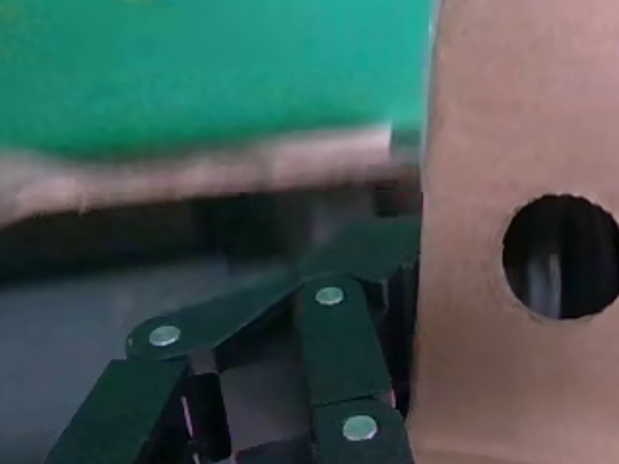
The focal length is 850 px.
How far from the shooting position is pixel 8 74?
17.88 inches

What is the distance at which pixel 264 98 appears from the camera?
0.468 m

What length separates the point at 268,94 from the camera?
0.468 metres

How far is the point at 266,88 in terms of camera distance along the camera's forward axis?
467mm

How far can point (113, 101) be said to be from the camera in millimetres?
461

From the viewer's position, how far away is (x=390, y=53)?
0.471 m

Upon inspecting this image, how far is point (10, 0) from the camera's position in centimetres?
45.1

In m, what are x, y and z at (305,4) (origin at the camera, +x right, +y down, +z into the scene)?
(-0.001, -0.123, 0.465)

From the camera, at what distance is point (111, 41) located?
1.503ft

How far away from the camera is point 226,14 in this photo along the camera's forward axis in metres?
0.462

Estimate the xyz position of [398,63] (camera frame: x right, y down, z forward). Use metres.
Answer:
(0.050, -0.094, 0.471)
